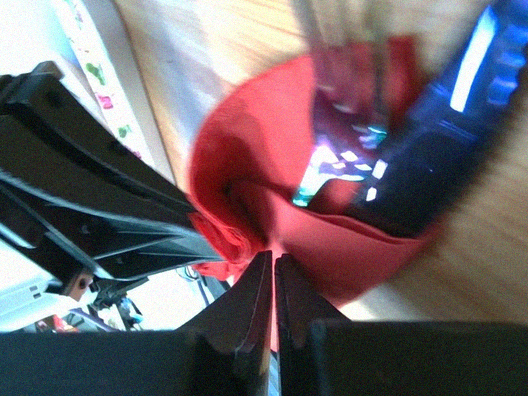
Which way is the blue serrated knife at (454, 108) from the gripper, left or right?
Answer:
Right.
